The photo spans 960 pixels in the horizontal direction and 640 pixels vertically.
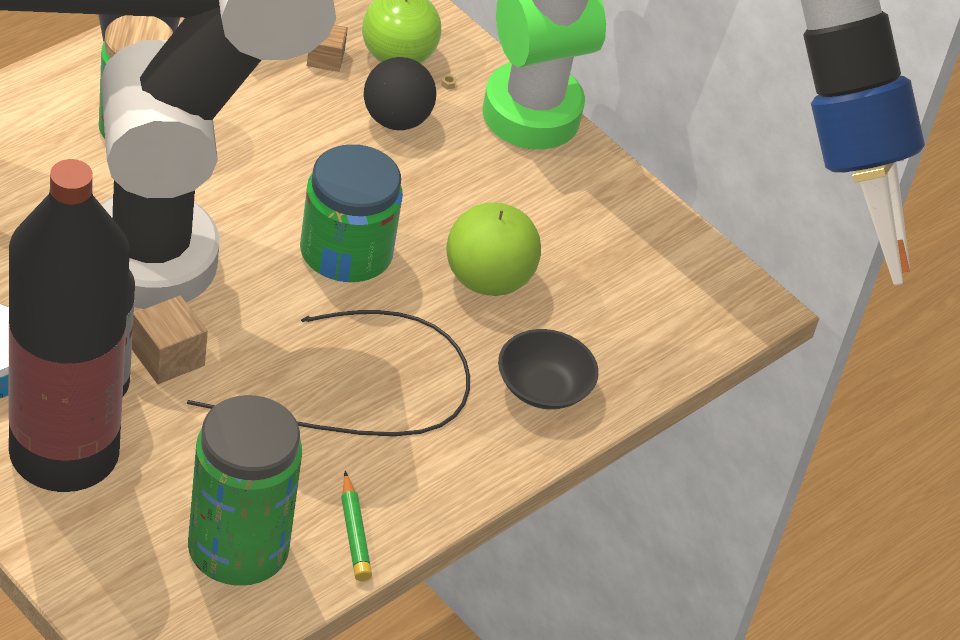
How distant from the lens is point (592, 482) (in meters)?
2.731

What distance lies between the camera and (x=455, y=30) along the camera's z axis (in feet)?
8.045

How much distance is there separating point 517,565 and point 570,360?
2.622 ft

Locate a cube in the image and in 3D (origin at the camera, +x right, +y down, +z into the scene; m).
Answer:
[169,339], at (-0.253, 0.016, 2.080)

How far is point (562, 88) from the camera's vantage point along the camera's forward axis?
2332 millimetres

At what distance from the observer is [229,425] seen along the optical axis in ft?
6.223

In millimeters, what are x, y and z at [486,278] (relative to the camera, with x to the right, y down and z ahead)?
(6, -35, 2178)

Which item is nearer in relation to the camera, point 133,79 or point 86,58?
point 133,79

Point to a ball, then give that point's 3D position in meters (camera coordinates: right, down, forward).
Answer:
(400, 93), at (-0.072, -0.204, 2.299)

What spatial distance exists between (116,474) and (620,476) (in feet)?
2.570

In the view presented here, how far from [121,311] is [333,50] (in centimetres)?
54.3

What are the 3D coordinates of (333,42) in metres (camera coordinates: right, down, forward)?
(-0.136, -0.258, 2.370)

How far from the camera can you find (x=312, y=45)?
197.1 centimetres

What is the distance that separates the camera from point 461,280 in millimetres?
2198

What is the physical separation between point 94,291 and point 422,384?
0.379 m

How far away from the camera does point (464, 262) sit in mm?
2180

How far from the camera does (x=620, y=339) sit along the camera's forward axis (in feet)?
7.249

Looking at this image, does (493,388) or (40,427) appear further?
(493,388)

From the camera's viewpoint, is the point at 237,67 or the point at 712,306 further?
the point at 712,306
